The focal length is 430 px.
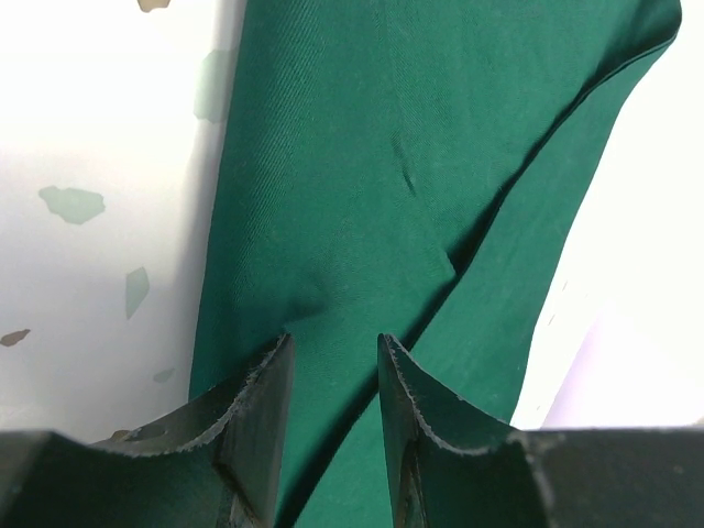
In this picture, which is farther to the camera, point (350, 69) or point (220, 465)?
point (350, 69)

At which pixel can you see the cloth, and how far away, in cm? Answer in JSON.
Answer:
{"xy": [363, 165], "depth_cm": 13.6}

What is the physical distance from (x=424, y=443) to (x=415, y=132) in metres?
0.115

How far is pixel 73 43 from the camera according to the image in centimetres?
7.6

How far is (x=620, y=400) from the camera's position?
715 mm

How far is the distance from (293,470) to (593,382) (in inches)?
28.23

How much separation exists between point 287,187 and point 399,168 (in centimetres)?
5.0

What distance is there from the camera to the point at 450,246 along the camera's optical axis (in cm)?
20.2

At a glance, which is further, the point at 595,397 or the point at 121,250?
the point at 595,397

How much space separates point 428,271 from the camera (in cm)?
19.1

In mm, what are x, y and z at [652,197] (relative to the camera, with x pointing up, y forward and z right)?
(100, 606, 420)

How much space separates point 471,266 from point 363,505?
138 mm

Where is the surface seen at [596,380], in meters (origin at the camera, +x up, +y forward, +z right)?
(-0.195, 0.736, 0.411)

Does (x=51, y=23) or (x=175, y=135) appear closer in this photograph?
(x=51, y=23)

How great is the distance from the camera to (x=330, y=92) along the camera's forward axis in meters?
0.113

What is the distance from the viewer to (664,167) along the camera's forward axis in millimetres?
577

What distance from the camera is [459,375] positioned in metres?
0.267

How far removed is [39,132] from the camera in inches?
3.05
